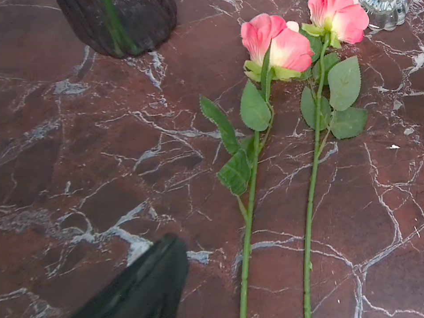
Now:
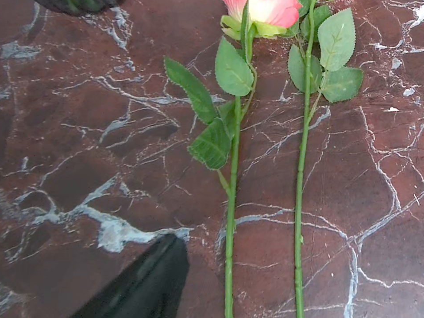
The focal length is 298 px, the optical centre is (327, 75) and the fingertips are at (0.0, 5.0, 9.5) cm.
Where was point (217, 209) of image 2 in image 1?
[234, 234]
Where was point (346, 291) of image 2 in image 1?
[351, 317]
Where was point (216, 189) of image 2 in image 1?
[234, 215]
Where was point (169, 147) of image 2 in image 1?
[194, 175]
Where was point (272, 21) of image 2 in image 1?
[288, 66]
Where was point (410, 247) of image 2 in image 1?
[412, 277]
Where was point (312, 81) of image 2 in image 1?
[322, 119]
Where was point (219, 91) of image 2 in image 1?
[241, 126]
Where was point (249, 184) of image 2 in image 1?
[264, 212]
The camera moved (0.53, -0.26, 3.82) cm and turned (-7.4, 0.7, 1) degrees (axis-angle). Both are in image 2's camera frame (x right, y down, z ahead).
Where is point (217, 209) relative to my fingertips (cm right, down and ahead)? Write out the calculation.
In image 1: (234, 234)
Lens distortion: small
Without the rotation = (234, 234) rotated by (7.4, -0.7, -1) degrees = (238, 189)
Parallax in x = 238 - 217 = 21 px
Pixels from centre = 238 - 327 = -89 px
Depth = (focal length * move right - pixels from centre * move ahead) / parallax = (298 * 0.53 - (-89) * 3.82) / 21 = (157.94 - (-339.98)) / 21 = 497.92 / 21 = 23.7 cm
Right of the camera ≈ -8.7 cm
Down from the camera ≈ 10.0 cm
From the fingertips = (right, down, depth) - fingertips = (-8.7, 10.0, 23.7) - (0.0, 5.0, 9.5) = (-8.7, 5.0, 14.2) cm
Would closing now pinch that exact spot? no
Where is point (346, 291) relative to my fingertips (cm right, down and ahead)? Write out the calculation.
In image 1: (351, 317)
Lens distortion: small
Without the rotation = (351, 317) rotated by (7.4, -0.7, -1) degrees = (349, 258)
Parallax in y = 258 - 291 = -33 px
Pixels from centre = 258 - 75 = 183 px
Depth = (focal length * move down - pixels from centre * move ahead) / parallax = (298 * (-0.26) - 183 * 3.82) / (-33) = (-77.48 - 699.06) / (-33) = -776.54 / (-33) = 23.5 cm
Right of the camera ≈ 1.5 cm
Down from the camera ≈ 16.0 cm
From the fingertips = (right, down, depth) - fingertips = (1.5, 16.0, 23.5) - (0.0, 5.0, 9.5) = (1.5, 11.0, 14.0) cm
Would closing now pinch that exact spot? no
